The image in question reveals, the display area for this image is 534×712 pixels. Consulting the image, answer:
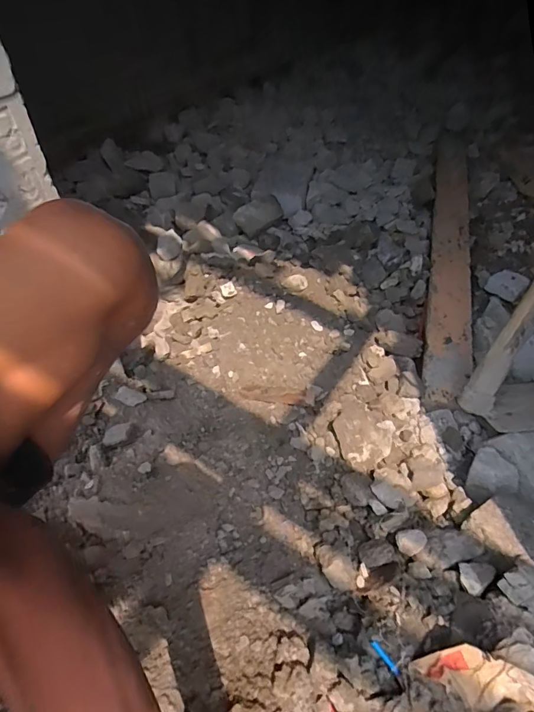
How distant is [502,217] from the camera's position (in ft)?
5.358

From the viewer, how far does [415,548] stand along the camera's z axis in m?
0.627

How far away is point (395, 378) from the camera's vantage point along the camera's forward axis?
1.004 metres

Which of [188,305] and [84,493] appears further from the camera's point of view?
[188,305]

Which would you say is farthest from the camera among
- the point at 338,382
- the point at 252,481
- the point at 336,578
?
the point at 338,382

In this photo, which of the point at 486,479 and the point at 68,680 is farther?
the point at 486,479

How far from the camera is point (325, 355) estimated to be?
1035mm

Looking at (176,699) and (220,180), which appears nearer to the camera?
(176,699)

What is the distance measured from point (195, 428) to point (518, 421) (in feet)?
2.158

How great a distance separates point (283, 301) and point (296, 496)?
565 millimetres

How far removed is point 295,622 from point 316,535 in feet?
0.489

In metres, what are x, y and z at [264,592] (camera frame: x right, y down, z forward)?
(-0.004, 0.333, 0.596)

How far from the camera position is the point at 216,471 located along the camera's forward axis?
76.8cm

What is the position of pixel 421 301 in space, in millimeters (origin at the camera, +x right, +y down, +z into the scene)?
(448, -159, 1230)

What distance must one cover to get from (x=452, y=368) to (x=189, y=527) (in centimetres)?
70.9

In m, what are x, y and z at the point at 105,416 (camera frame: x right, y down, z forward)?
(-0.313, 0.117, 0.821)

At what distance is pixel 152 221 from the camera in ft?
4.981

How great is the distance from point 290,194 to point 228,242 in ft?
1.027

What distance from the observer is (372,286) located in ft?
4.097

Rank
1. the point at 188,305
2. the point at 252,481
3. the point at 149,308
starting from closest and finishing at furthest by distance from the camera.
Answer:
the point at 149,308, the point at 252,481, the point at 188,305

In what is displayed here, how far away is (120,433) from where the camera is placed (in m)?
0.778

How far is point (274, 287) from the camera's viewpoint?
47.61 inches

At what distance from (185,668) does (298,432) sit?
1.462 ft
